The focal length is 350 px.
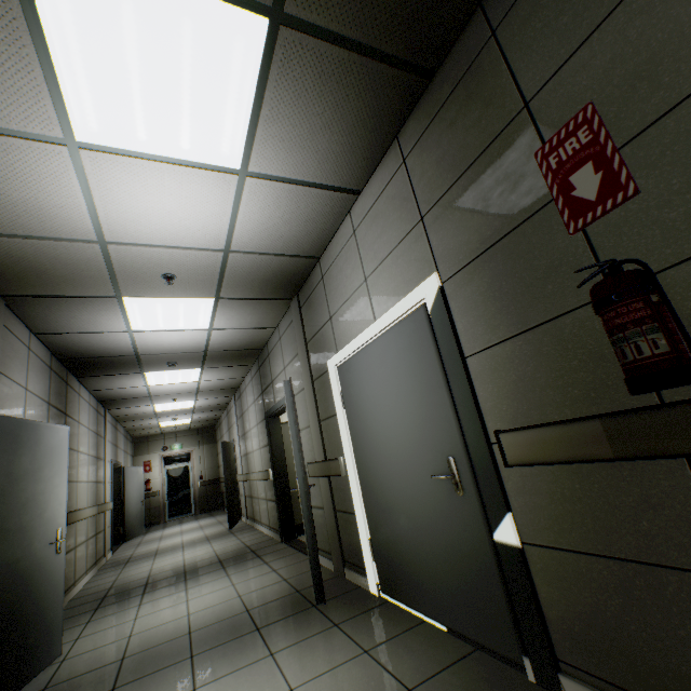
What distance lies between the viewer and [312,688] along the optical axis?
6.52ft

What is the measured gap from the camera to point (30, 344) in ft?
13.4

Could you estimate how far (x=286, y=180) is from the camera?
8.82 ft

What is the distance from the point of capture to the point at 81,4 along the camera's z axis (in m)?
1.50

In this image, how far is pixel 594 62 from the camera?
53.2 inches

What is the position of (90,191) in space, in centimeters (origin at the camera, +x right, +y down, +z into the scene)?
(-180, -108, 243)

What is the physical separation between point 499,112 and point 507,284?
0.86m

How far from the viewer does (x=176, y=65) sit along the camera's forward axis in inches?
70.5

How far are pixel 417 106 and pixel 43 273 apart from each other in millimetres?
3463

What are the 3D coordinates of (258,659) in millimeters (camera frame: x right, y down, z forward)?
(-605, 2184, 2406)

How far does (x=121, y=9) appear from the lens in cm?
154

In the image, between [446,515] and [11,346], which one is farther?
[11,346]

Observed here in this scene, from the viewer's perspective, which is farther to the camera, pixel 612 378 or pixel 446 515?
pixel 446 515

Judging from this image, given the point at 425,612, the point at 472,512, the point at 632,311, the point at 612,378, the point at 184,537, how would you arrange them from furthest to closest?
the point at 184,537 → the point at 425,612 → the point at 472,512 → the point at 612,378 → the point at 632,311

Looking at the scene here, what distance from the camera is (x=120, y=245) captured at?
3.00 m

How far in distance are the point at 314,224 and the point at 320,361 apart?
1.52 metres

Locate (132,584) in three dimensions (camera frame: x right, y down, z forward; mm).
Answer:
(-3134, 3515, 5078)

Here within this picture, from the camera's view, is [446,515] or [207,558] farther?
[207,558]

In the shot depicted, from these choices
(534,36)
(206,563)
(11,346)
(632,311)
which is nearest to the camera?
(632,311)

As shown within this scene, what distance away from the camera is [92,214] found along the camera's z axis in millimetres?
2625

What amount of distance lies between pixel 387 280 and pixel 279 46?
153 centimetres

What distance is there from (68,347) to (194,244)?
2.97 meters

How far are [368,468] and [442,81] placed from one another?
2.88 meters
